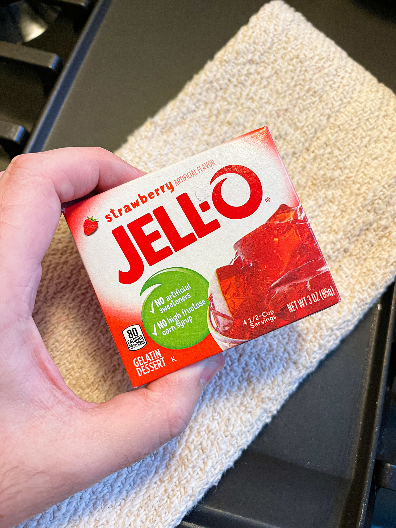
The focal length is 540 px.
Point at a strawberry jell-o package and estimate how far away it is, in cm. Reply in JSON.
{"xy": [201, 256], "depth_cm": 20.4}
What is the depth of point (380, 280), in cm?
26.2
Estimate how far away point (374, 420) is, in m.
0.249
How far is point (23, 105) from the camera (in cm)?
28.4
